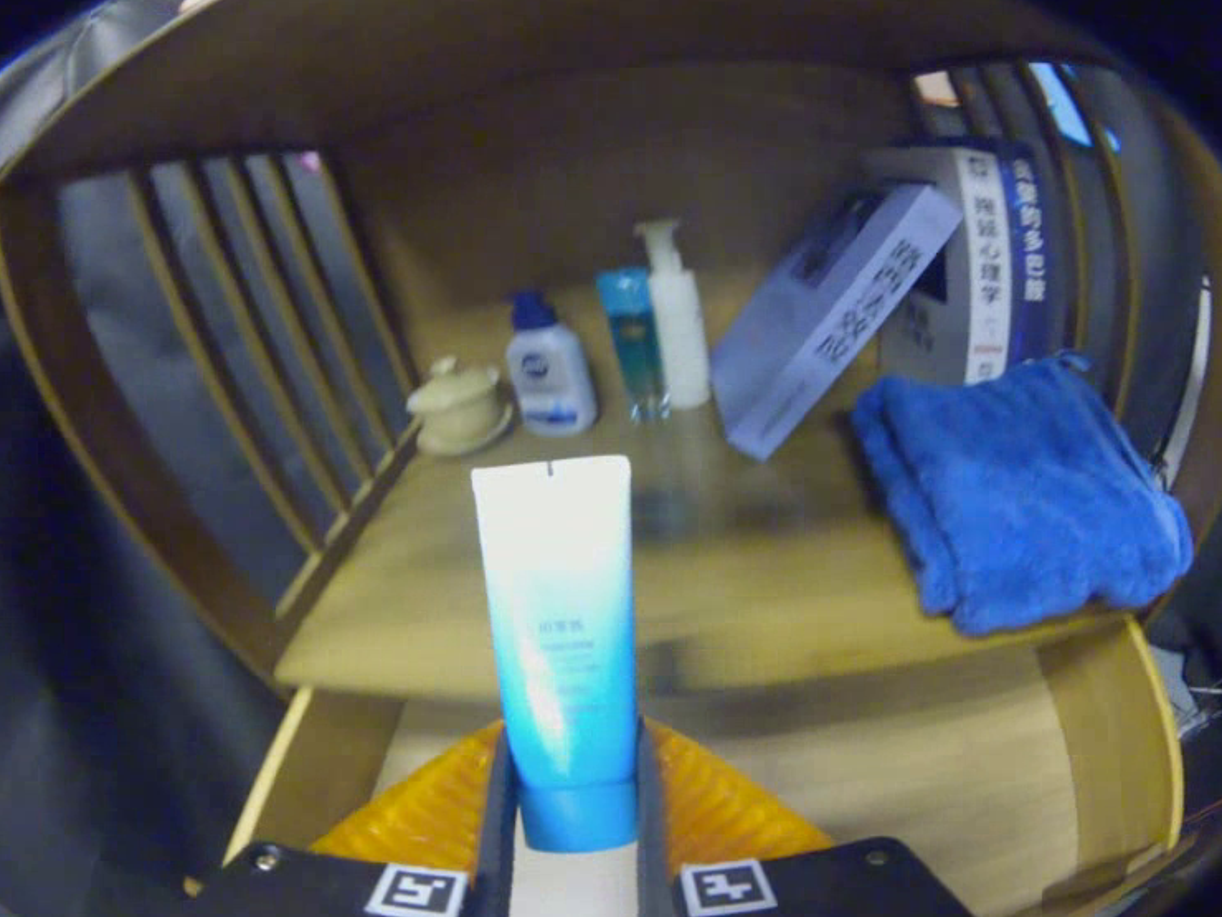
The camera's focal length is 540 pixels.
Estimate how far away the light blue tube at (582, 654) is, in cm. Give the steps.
True size ≈ 3.2 cm
Edges: (495, 663), (633, 649)
Apparent size = sqrt((633 - 495)^2 + (663 - 649)^2) = 139 px
Depth = focal length * true size / apparent size = 540 * 3.2 / 139 = 12.4 cm
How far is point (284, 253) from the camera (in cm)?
31.9
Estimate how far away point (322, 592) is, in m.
0.331
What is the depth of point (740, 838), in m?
0.078
